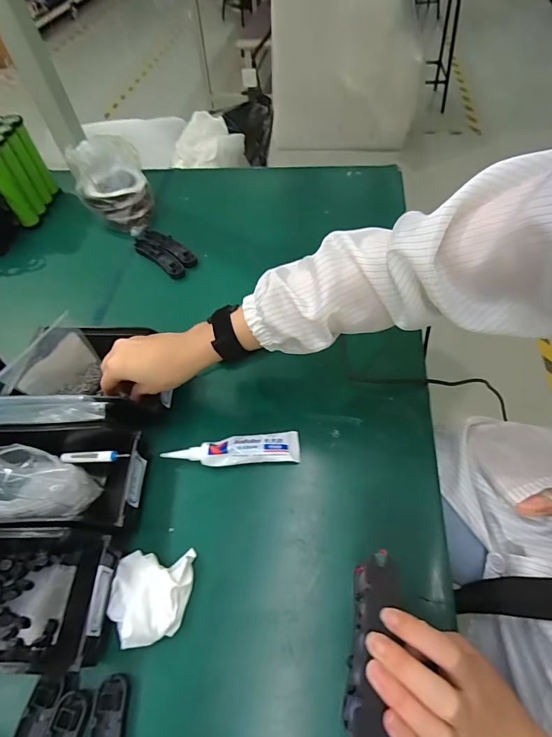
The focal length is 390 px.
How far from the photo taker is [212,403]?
19.08 inches

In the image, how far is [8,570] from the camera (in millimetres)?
391

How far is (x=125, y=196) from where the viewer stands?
2.298ft

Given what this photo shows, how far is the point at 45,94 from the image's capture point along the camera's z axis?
26.32 inches

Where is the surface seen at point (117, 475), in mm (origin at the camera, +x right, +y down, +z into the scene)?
(-181, 123, 448)

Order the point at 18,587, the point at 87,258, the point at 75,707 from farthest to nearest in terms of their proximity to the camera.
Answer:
1. the point at 87,258
2. the point at 18,587
3. the point at 75,707

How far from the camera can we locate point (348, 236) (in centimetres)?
35.2

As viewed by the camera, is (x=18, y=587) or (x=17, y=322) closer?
(x=18, y=587)

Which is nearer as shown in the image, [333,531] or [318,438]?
[333,531]

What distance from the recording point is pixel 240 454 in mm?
435

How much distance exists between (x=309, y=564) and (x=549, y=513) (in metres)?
0.230

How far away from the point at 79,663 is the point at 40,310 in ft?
2.030

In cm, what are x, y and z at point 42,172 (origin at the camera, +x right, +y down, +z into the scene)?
(-47.4, -39.7, 79.4)

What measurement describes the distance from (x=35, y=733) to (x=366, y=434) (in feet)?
1.305

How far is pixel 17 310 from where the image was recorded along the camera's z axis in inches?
28.39

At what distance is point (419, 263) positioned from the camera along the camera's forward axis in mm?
298

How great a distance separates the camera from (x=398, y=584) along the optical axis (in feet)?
1.188

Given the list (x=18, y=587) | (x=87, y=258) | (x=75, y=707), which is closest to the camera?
(x=75, y=707)

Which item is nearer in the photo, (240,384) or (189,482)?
(189,482)

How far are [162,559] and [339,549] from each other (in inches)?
6.98

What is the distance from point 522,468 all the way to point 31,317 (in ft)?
2.670

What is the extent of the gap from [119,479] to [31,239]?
0.555 meters

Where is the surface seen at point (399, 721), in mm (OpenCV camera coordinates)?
(73, 208, 232)
